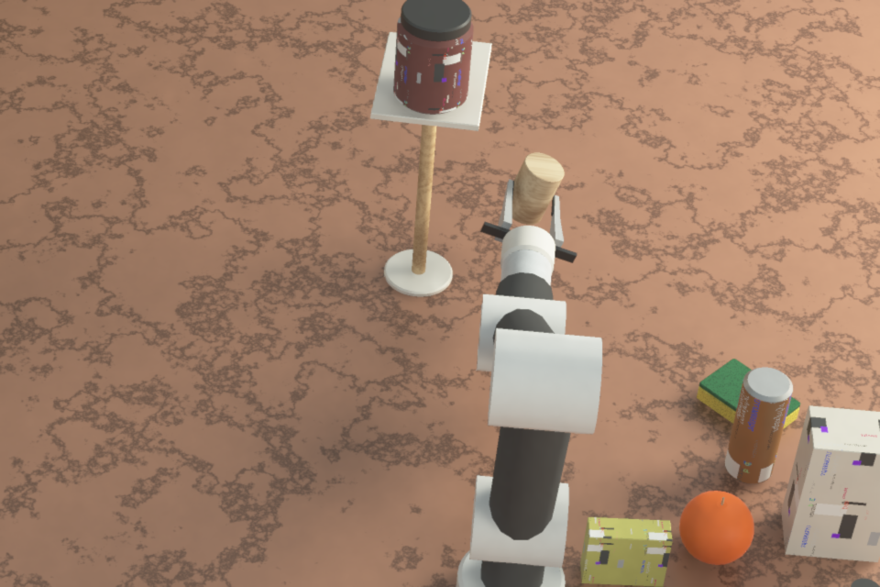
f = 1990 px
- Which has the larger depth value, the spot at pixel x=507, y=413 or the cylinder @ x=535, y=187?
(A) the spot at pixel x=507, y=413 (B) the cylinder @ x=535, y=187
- B
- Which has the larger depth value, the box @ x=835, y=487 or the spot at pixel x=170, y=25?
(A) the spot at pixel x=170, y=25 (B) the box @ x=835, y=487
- A
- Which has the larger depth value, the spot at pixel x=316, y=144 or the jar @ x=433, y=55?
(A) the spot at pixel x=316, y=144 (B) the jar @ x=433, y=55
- A
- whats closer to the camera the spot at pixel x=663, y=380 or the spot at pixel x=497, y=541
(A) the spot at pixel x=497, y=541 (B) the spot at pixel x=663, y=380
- A
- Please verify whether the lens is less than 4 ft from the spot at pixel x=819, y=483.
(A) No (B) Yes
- A
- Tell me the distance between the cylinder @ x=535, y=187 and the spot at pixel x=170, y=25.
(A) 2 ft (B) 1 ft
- A
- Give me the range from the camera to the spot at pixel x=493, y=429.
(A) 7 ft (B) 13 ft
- A
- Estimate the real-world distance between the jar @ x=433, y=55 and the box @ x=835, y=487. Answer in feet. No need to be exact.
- 2 ft
